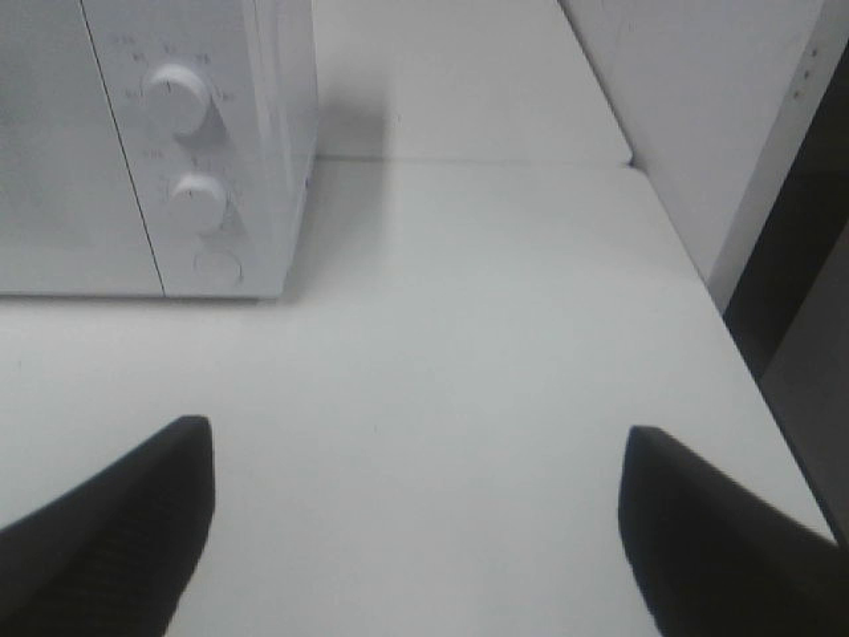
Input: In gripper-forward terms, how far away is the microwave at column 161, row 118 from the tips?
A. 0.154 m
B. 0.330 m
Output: B
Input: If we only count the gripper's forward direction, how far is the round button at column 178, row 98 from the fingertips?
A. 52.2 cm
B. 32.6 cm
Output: B
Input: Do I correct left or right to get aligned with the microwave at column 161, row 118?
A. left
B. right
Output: A
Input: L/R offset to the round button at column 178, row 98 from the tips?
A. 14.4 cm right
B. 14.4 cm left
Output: B
